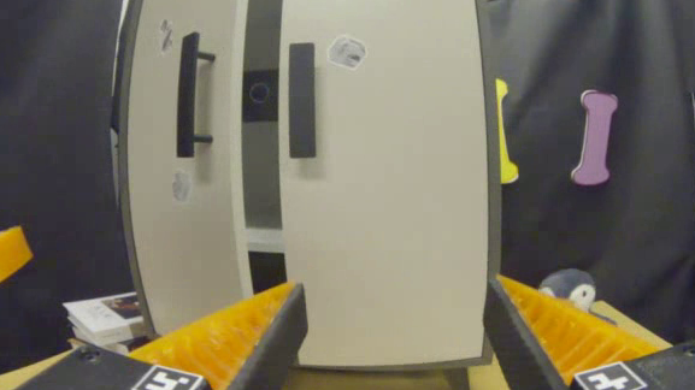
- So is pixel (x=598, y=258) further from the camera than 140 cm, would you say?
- No.
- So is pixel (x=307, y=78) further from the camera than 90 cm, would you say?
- No.
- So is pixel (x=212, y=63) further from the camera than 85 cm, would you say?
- No.
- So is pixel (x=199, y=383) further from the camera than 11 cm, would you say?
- No.
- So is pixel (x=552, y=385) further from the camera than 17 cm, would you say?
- No.
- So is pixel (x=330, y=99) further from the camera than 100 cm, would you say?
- No.
